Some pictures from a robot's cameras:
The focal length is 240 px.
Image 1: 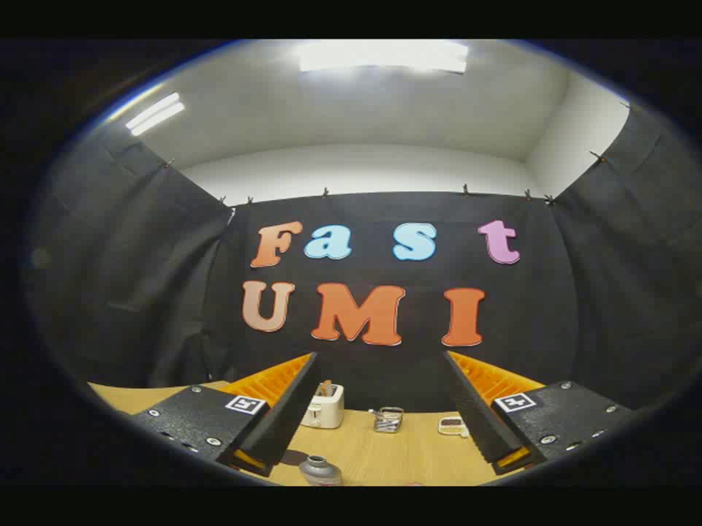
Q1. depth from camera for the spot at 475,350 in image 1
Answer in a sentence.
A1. The depth is 0.816 m.

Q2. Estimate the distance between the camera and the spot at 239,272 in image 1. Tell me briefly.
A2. Looks like 1.248 m.

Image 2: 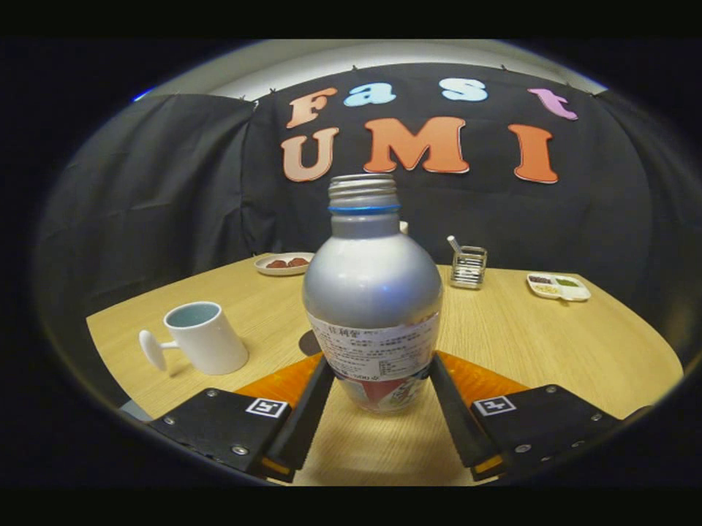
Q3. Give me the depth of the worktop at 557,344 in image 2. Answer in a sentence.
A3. I'd estimate 0.241 m.

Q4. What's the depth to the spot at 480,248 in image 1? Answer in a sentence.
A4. I'd estimate 0.962 m.

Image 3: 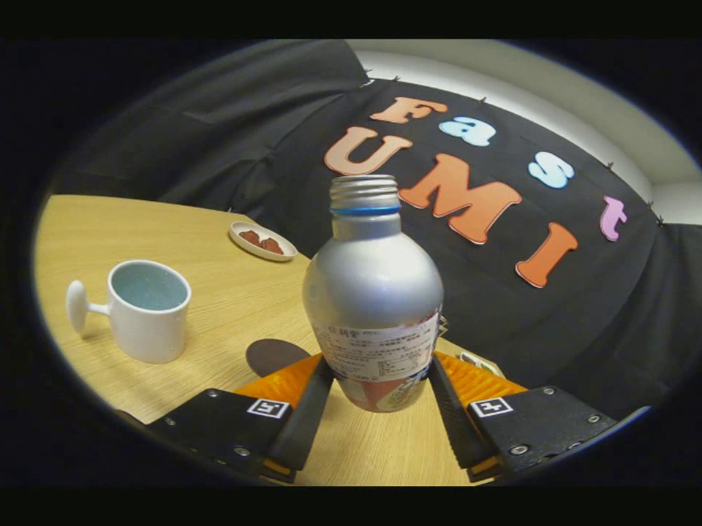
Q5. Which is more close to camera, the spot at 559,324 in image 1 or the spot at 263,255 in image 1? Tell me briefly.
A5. Should be the spot at 559,324 in image 1.

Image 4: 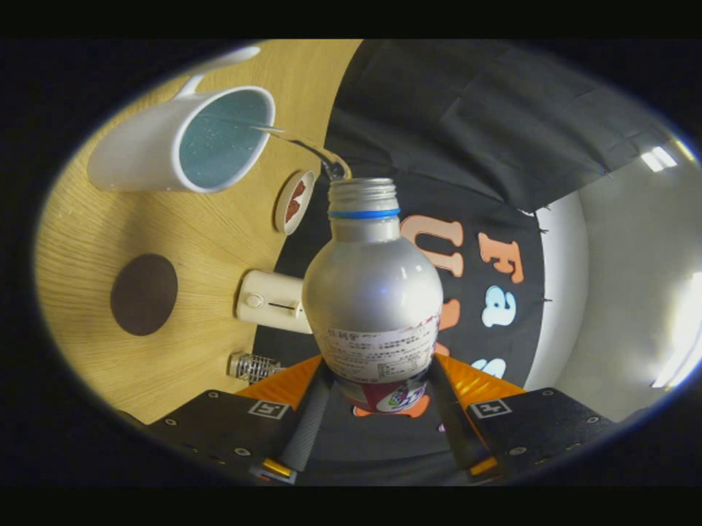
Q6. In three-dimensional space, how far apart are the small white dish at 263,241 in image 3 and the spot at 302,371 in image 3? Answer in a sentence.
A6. It comes to 0.659 m.

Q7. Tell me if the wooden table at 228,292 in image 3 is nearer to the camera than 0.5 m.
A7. Yes.

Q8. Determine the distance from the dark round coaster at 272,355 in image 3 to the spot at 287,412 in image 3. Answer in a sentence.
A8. I get 0.266 m.

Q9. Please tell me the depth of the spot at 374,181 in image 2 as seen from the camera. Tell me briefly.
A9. Maybe 0.089 m.

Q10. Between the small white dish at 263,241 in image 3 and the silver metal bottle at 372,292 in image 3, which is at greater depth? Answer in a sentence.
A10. It would be the small white dish.

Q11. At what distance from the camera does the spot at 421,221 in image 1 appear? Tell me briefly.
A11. Roughly 1.068 m.

